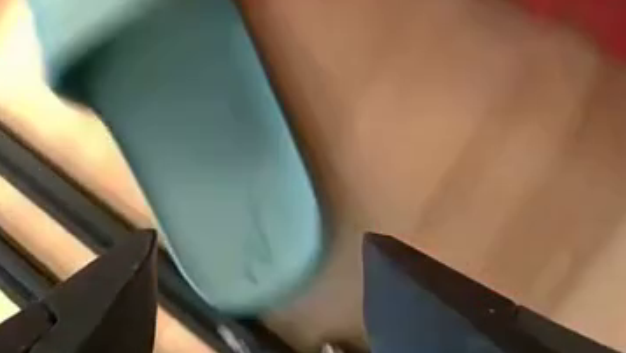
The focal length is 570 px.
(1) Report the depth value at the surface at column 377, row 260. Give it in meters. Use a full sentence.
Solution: From where the picture was taken, the surface at column 377, row 260 is about 0.098 meters away.
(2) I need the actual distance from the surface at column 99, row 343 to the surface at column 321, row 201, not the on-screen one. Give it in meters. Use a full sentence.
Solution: distance from the surface at column 99, row 343 to the surface at column 321, row 201 is roughly 0.226 meters
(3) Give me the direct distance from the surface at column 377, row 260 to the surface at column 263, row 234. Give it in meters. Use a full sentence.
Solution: Measured in 3D, the distance from the surface at column 377, row 260 to the surface at column 263, row 234 is 0.182 meters.
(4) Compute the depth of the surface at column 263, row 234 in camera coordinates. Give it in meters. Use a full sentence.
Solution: Along the camera's viewing axis, the surface at column 263, row 234 is 0.276 meters out.
